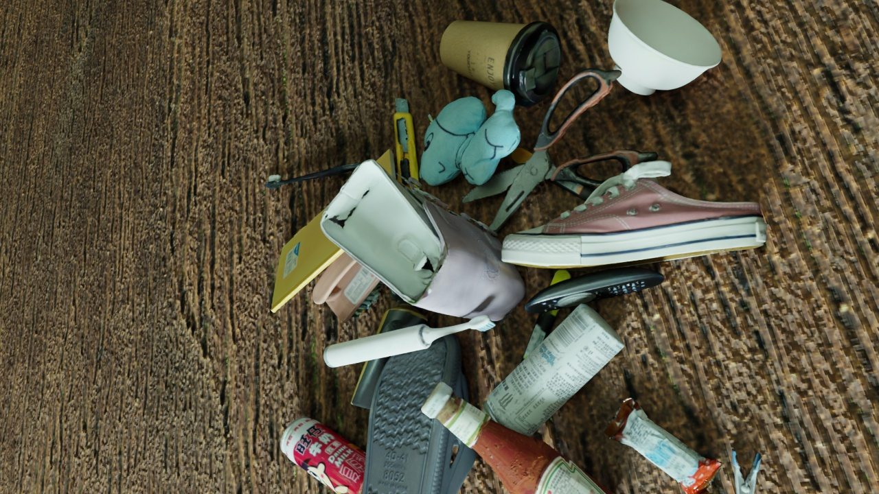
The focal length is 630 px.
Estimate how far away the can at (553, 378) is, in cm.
62.5
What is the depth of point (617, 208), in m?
0.56
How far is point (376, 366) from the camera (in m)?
0.70
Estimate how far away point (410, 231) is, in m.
0.59
